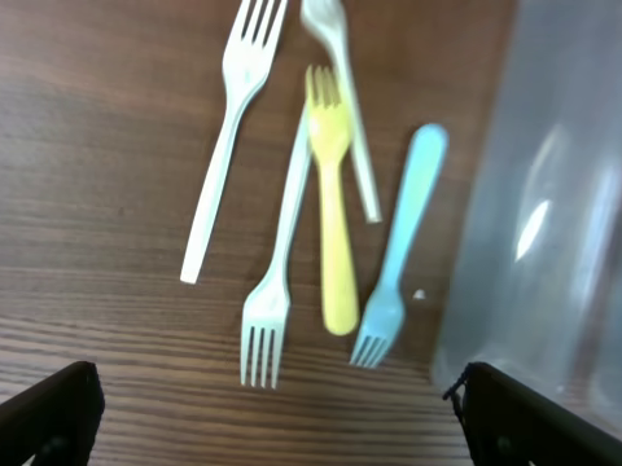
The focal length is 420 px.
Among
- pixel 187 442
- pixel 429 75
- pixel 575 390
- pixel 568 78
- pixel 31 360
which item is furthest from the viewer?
pixel 575 390

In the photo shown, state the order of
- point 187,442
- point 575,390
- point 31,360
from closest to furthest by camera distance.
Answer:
point 31,360, point 187,442, point 575,390

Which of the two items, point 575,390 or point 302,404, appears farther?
point 575,390

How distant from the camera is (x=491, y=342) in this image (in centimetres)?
29.7

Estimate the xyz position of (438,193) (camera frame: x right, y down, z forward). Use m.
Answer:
(0.082, -0.026, 0.280)

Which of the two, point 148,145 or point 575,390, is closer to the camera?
point 148,145

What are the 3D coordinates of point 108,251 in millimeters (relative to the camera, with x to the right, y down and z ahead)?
(-114, 11, 229)

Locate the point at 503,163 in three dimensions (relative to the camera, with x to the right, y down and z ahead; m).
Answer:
(0.128, -0.046, 0.290)

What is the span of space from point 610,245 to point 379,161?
0.190 meters

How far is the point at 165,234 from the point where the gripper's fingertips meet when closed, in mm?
164

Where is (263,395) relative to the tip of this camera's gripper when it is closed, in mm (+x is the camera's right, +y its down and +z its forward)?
(-22, 67, 163)

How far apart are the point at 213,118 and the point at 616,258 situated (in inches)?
11.88

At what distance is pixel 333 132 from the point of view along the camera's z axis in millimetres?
255

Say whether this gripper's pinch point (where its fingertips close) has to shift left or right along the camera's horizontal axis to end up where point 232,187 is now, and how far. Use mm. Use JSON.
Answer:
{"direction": "left", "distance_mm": 39}

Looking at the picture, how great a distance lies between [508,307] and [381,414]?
0.376 ft

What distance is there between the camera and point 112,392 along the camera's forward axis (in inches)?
9.23

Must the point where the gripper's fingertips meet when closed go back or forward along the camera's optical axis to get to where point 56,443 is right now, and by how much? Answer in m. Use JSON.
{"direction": "back", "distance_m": 0.018}

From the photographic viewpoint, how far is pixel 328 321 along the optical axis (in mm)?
262

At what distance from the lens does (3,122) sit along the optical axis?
21.1 centimetres

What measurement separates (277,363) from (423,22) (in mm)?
232

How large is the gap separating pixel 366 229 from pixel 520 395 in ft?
0.636

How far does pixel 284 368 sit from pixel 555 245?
0.679ft

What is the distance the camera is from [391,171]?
27.0cm

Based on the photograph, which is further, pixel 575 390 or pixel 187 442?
pixel 575 390

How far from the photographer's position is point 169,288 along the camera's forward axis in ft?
0.784

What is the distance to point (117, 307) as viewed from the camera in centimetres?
23.2

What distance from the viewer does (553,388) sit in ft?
1.029
